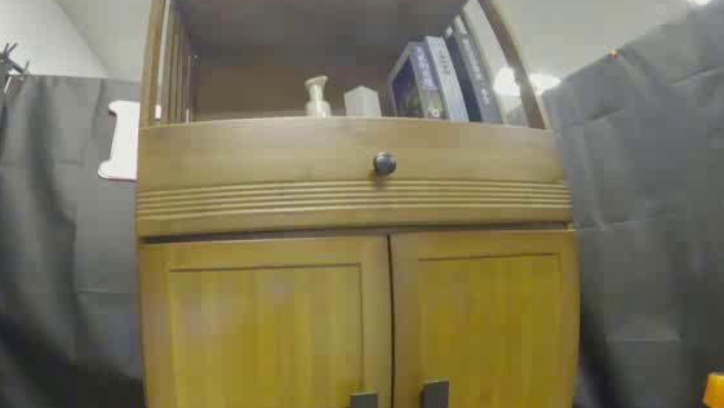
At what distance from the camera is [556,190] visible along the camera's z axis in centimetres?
43.0

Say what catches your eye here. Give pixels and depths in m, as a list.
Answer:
- wooden shoe cabinet (350,314): 0.352 m
- round knob (383,164): 0.385 m

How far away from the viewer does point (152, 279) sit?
0.32 meters

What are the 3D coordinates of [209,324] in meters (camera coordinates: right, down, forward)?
(-0.128, 0.117, 0.320)

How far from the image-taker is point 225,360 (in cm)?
31.6

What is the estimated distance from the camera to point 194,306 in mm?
320

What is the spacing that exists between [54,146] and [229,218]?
786 mm

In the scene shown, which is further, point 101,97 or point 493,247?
point 101,97

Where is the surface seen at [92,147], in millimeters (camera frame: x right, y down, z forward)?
(-650, -186, 861)

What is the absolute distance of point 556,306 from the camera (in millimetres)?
400

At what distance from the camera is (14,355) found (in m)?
0.59

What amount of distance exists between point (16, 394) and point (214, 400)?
70.3 cm

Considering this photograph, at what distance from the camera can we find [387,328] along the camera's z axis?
1.164ft

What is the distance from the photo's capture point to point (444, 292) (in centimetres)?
37.2

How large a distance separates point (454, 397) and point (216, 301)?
0.25m

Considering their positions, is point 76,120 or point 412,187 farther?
point 76,120

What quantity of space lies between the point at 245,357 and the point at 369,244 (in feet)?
0.52
